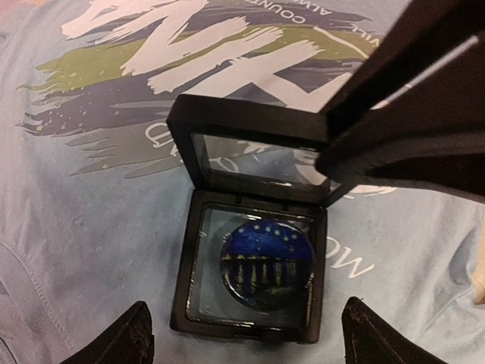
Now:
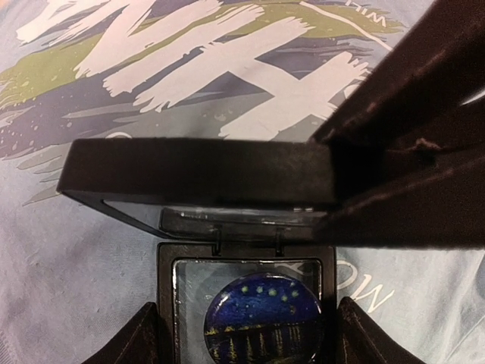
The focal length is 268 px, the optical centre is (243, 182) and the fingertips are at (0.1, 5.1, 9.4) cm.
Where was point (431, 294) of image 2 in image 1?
[408, 273]
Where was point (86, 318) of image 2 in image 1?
[120, 270]
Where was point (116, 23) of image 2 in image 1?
[157, 32]
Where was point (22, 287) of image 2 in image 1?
[63, 242]
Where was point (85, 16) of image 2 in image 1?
[128, 21]
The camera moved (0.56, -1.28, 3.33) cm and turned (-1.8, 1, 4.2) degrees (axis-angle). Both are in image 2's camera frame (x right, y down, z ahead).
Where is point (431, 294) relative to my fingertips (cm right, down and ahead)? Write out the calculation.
Same point in image 1: (408, 273)
Lens distortion: too large to triangulate
Depth ~ 10.0 cm
Right of the camera ~ 9.2 cm
Down from the camera ~ 5.5 cm
From the fingertips = (right, down, depth) - fingertips = (9.2, 5.5, 10.0) - (0.1, 5.1, 9.4) = (9.1, 0.4, 0.6) cm
Would the fingertips close on that exact spot? no
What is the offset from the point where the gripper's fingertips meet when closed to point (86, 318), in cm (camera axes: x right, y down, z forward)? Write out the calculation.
Same point in image 1: (120, 270)
Lens distortion: too large to triangulate
Depth ~ 9.2 cm
Right of the camera ~ -6.8 cm
Down from the camera ~ 5.9 cm
From the fingertips = (right, down, depth) - fingertips = (-6.8, 5.9, 9.2) - (0.1, 5.1, 9.4) = (-6.9, 0.8, -0.2) cm
Would the fingertips close on that exact spot? no
